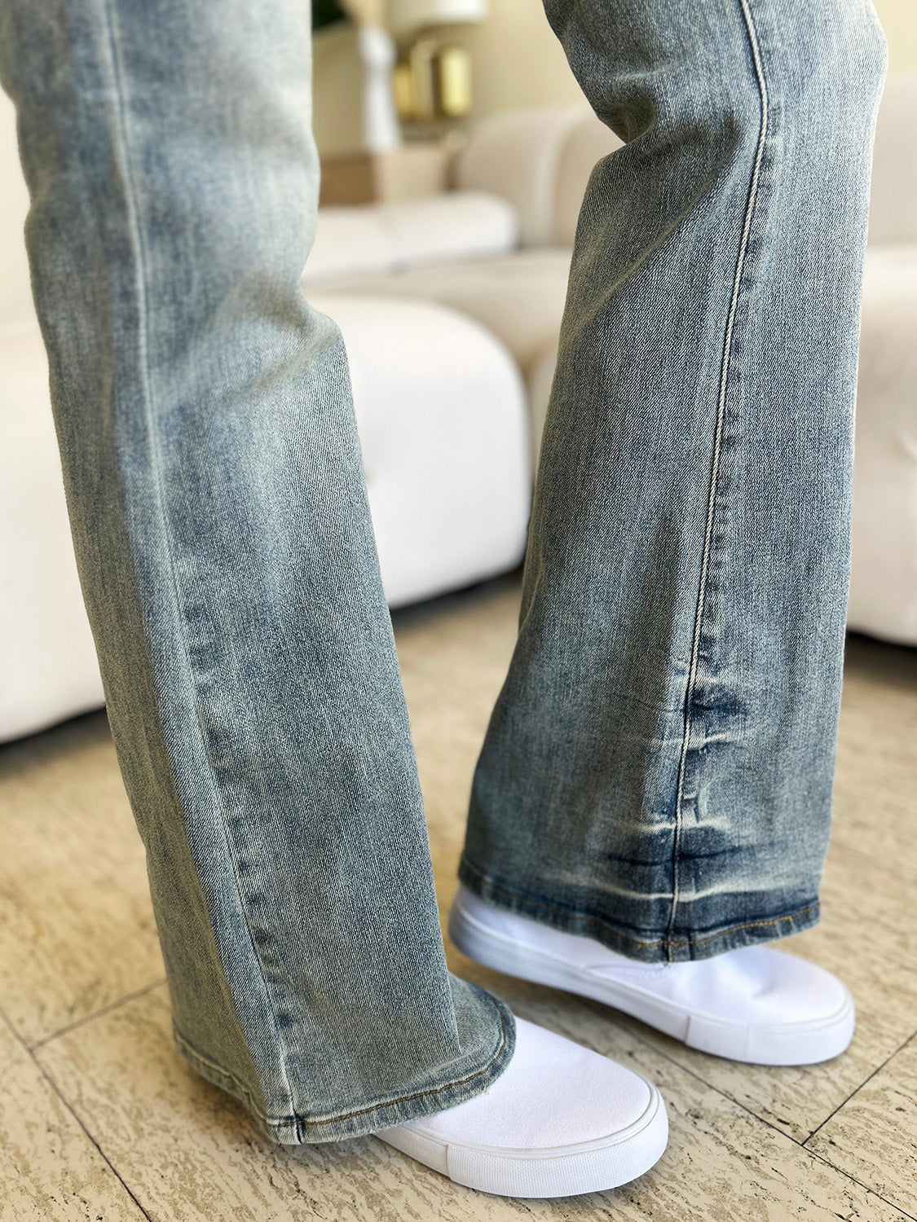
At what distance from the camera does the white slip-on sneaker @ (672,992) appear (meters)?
0.851

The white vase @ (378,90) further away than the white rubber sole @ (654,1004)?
yes

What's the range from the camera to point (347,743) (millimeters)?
717

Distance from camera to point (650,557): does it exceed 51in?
no

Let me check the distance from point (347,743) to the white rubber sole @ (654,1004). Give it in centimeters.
27.4

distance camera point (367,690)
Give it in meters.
0.718

